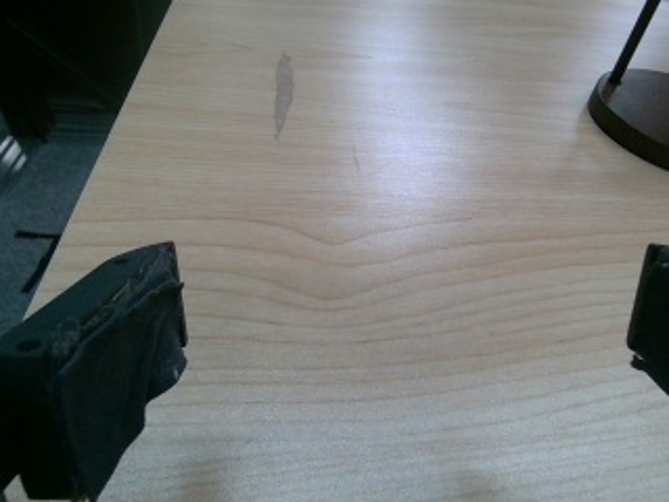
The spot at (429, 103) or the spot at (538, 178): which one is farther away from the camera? spot at (429, 103)
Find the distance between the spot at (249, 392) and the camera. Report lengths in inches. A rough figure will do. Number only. 5
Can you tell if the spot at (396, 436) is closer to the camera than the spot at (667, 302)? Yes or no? No.
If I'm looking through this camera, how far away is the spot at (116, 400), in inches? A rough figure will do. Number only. 3
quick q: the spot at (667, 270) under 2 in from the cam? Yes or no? No.
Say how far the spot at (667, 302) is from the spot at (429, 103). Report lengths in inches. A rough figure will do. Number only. 7
